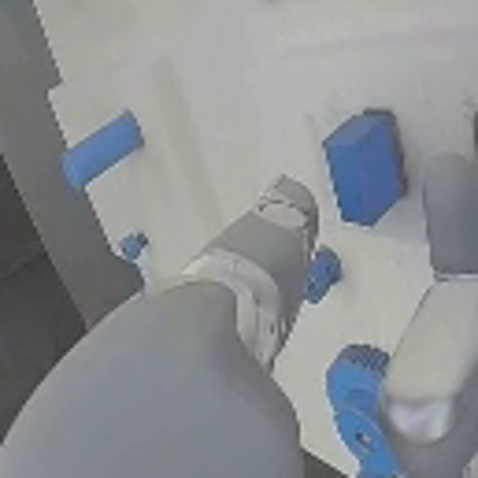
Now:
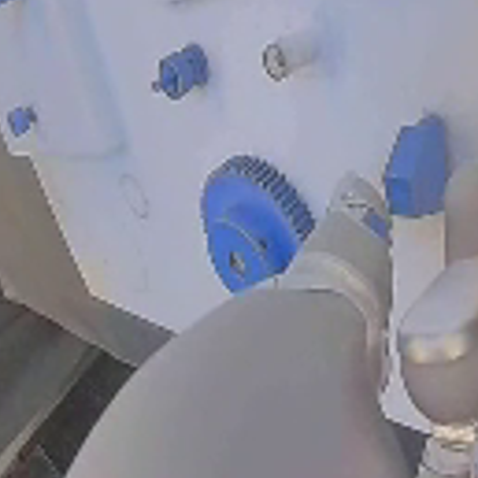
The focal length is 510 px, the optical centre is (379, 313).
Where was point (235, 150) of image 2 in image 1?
[357, 339]
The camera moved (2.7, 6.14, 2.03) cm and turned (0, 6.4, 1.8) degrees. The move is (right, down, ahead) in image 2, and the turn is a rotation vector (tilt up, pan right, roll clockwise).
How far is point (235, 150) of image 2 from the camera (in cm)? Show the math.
In image 1: (357, 339)
Lens distortion: too large to triangulate
Estimated depth ≈ 18.8 cm
